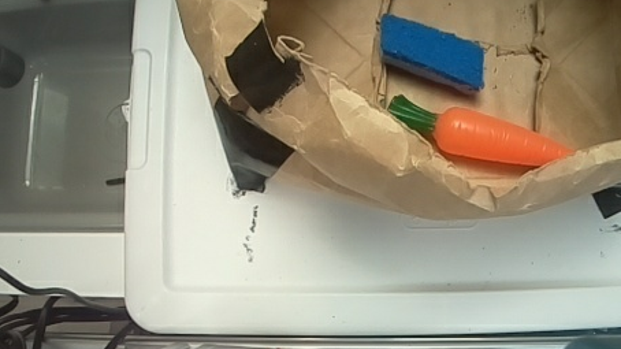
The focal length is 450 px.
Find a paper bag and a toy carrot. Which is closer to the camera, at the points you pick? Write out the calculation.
Paper bag: at (363, 153), depth ≈ 17.1 cm
Toy carrot: at (501, 138), depth ≈ 27.0 cm
Depths: 17.1 < 27.0
Closer to the camera: paper bag
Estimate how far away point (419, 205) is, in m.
0.184
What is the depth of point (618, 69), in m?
0.286
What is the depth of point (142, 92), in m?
0.298
